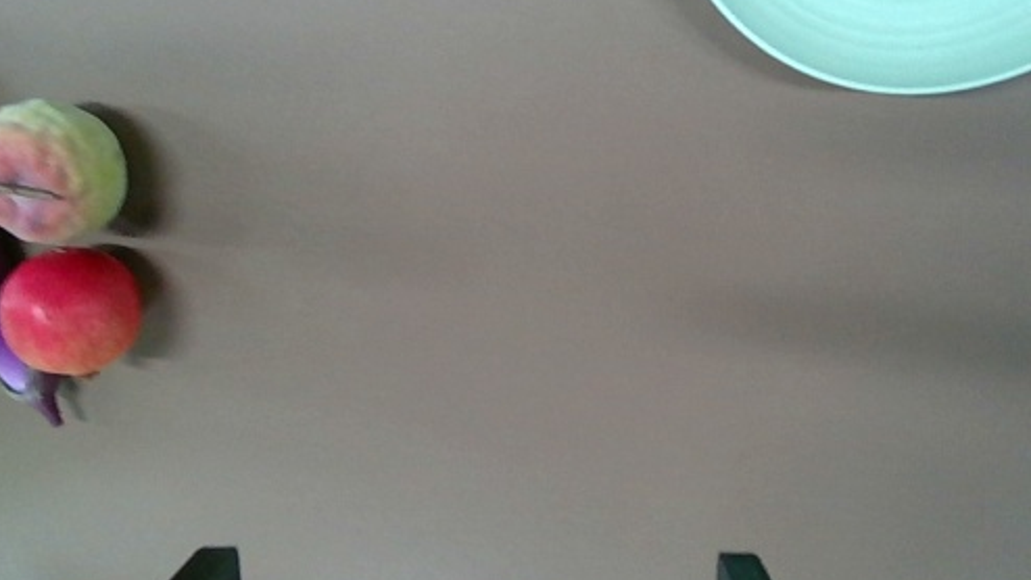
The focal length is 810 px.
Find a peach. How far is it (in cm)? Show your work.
Pixel: (44, 163)
Edges: (45, 101), (45, 243)
Span in the image = 243 − 101 = 142 px
Physical span ≈ 7.9 cm
Depth = focal length × physical span ÷ span in the image = 810 × 7.9 ÷ 142 = 45.1 cm
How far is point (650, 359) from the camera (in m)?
0.45
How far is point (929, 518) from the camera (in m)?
0.45
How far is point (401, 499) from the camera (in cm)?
53.5
